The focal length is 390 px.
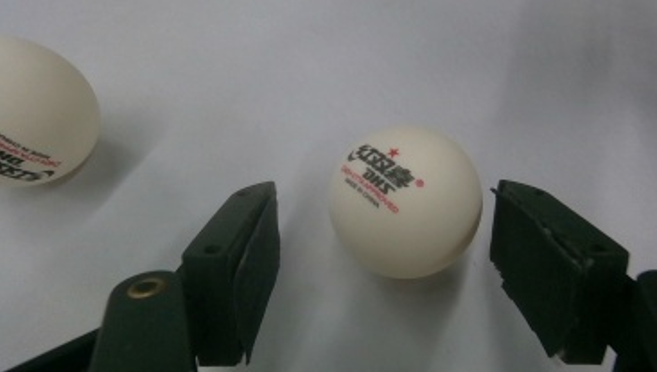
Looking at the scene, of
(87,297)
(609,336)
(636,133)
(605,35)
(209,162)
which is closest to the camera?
(609,336)

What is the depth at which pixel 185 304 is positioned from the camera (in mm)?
67

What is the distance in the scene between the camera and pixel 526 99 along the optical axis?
0.523ft

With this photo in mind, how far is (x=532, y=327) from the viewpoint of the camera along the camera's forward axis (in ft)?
0.257

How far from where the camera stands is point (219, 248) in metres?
0.068

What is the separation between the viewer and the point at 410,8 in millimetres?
188

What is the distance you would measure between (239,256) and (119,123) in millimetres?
92

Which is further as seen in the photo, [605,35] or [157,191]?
[605,35]

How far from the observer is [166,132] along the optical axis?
0.136 m

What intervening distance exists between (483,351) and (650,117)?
13.5cm

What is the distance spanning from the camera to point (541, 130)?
0.495 feet

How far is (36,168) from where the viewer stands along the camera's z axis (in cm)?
10.3

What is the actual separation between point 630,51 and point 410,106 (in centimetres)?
12.8

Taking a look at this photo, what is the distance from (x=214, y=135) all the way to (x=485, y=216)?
0.095 m

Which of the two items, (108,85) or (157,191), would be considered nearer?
(157,191)

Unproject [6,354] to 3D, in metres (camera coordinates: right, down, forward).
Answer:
(-0.077, 0.040, 0.096)

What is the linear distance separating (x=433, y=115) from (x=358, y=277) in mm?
73

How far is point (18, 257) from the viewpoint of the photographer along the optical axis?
0.109 m

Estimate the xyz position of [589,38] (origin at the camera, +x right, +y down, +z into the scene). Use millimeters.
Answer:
(131, -74, 187)

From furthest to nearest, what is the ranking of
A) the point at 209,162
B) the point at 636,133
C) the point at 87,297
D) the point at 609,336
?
the point at 636,133
the point at 209,162
the point at 87,297
the point at 609,336

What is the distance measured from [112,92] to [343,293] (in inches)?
4.31

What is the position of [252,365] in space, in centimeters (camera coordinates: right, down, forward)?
(-1.9, 4.5, 9.9)

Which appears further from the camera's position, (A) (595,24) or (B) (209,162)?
(A) (595,24)
